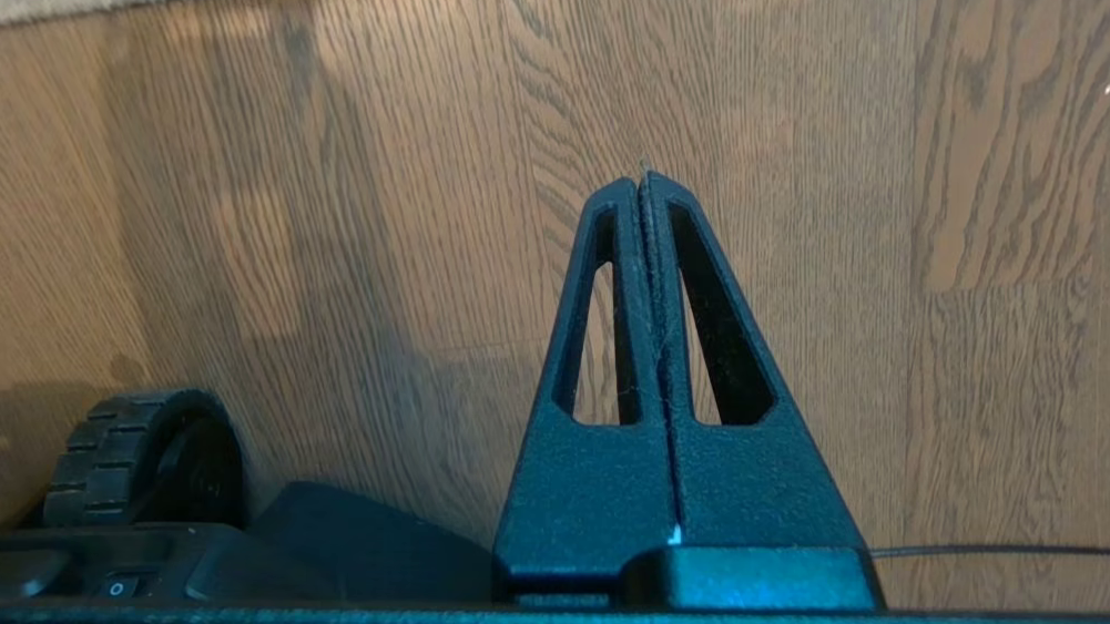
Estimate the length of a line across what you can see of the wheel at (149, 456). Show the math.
Physical span ≈ 12.4 cm
Edges: (59, 458), (240, 456)
Span in the image = √((240 − 59)² + (458 − 456)²) = 181 px
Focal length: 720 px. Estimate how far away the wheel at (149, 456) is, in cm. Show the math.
Distance from the camera = focal length × physical span / span in the image = 720 × 12.4 / 181 = 49.3 cm
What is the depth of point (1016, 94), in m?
0.451
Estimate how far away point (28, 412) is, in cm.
56.1
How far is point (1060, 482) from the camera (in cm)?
55.1
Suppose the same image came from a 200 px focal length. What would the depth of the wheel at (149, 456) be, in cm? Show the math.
Distance from the camera = focal length × physical span / span in the image = 200 × 12.4 / 181 = 13.7 cm
